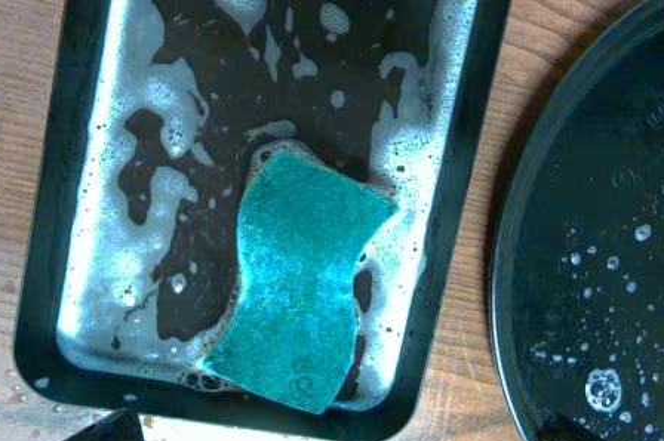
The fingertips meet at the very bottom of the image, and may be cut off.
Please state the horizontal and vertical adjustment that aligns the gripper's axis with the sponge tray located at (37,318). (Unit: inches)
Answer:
left by 6 / down by 2
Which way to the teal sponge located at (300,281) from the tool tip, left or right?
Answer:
left
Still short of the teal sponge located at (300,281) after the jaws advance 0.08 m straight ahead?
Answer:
yes
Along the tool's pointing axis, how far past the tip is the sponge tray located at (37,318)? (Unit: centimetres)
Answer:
12
